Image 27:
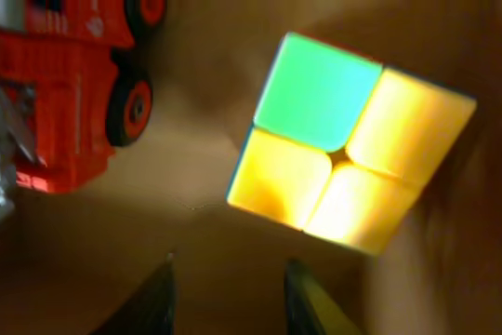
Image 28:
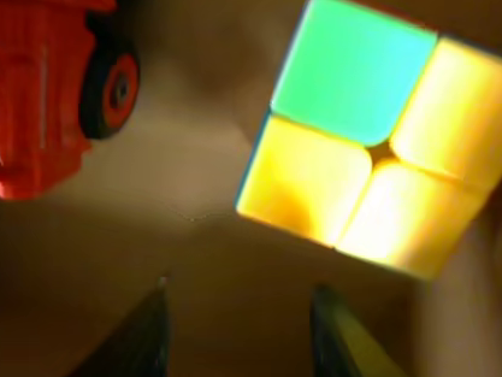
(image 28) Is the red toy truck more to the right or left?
Left
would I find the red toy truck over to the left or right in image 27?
Left
